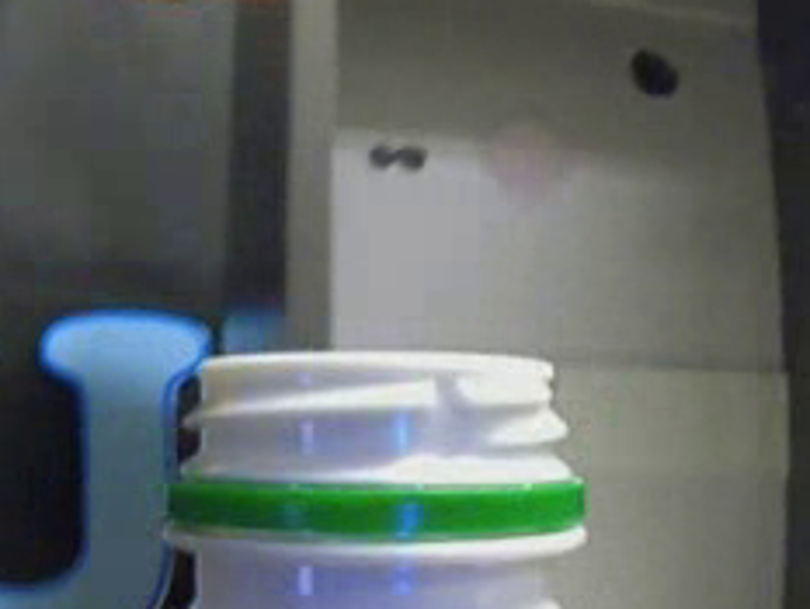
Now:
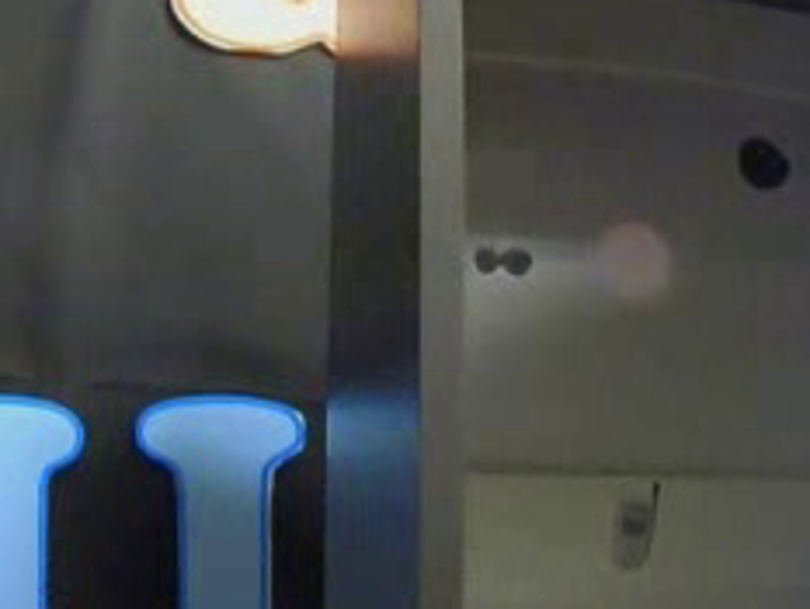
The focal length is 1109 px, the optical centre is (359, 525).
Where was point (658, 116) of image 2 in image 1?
[550, 30]
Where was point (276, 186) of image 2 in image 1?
[180, 114]
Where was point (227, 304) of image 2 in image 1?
[131, 225]
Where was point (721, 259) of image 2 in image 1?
[615, 162]
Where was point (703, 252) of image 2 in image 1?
[597, 155]
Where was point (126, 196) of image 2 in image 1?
[36, 124]
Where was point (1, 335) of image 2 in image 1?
out of view
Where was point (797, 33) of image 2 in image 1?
out of view
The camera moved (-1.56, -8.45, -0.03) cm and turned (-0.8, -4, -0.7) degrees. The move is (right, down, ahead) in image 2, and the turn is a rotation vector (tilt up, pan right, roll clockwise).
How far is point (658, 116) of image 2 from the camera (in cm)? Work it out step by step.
In image 1: (550, 30)
Lens distortion: too large to triangulate
Estimated depth ≈ 67.8 cm
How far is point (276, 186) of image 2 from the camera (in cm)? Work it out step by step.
In image 1: (180, 114)
Lens distortion: too large to triangulate
Estimated depth ≈ 84.1 cm
